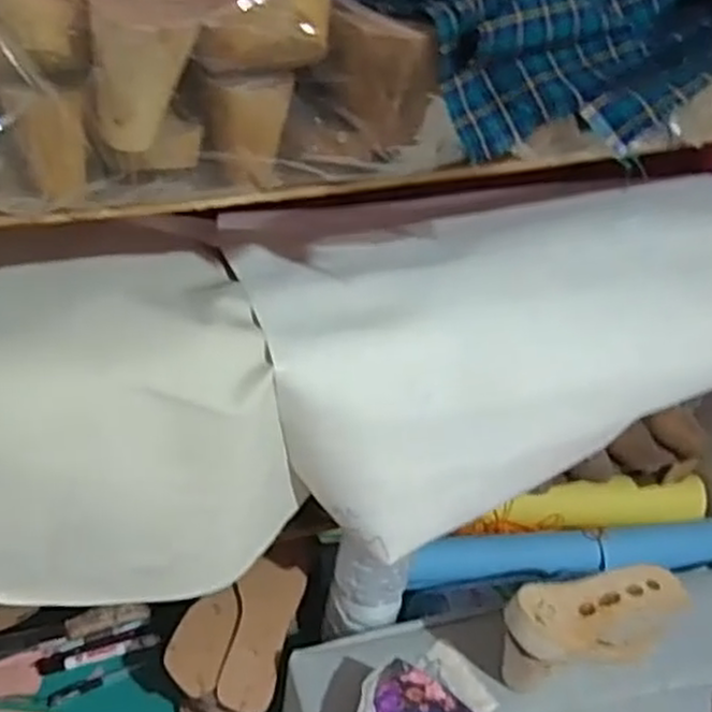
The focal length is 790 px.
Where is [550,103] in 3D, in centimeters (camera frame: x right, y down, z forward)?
(11.4, -15.0, 49.6)

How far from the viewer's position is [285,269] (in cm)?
76.7

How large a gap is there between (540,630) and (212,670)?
0.36 metres

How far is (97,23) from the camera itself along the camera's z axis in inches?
17.17

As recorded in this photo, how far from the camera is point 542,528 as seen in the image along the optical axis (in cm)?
121.4

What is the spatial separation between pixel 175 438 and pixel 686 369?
0.58 meters

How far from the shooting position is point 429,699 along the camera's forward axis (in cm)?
79.0

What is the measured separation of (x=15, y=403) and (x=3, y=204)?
0.21m

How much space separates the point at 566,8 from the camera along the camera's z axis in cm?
48.5

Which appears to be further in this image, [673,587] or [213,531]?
[673,587]

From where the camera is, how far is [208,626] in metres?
0.92

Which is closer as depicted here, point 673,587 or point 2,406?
point 2,406

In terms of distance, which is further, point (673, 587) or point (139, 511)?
point (673, 587)

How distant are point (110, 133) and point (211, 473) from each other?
1.010 feet

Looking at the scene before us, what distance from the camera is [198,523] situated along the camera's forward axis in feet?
2.25

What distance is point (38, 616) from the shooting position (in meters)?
0.98

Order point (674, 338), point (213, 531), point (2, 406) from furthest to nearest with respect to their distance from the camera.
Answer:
point (674, 338) > point (213, 531) > point (2, 406)

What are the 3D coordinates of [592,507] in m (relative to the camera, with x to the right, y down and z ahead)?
(0.378, 0.250, 1.318)

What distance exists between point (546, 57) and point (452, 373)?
0.32 m

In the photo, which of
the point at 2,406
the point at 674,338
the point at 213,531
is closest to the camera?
the point at 2,406

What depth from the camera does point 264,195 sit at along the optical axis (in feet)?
1.89

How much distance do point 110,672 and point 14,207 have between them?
0.70 m

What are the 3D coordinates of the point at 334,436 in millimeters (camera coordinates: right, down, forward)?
(-23, 76, 727)
